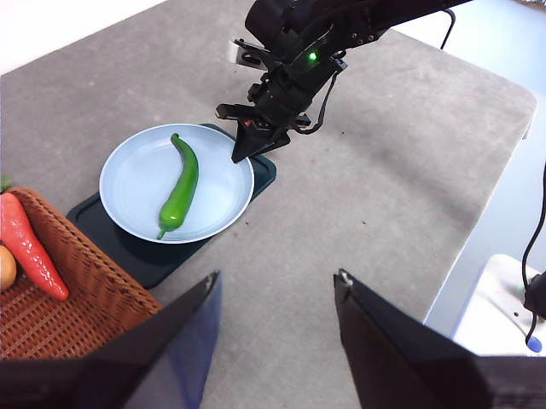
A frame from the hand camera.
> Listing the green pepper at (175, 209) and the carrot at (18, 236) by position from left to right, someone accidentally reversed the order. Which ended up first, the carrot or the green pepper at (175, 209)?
the green pepper
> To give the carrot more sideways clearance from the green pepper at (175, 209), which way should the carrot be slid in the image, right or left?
left
